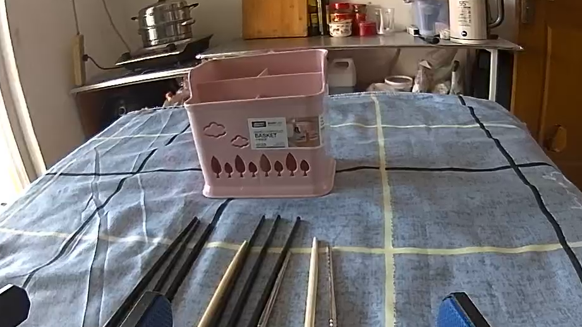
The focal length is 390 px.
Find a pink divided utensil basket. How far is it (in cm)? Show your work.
Location: (256, 112)
Edge pixels: (192, 131), (324, 122)
Size in the image = sqrt((324 - 192)**2 + (131 - 122)**2) = 132 px
Actual size ~ 13.9 cm
Depth = focal length * actual size / size in the image = 390 * 13.9 / 132 = 41.1 cm
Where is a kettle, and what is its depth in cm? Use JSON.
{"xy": [469, 9], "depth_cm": 114.0}
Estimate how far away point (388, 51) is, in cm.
166.9
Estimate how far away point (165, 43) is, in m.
1.49
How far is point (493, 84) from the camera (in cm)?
125.8
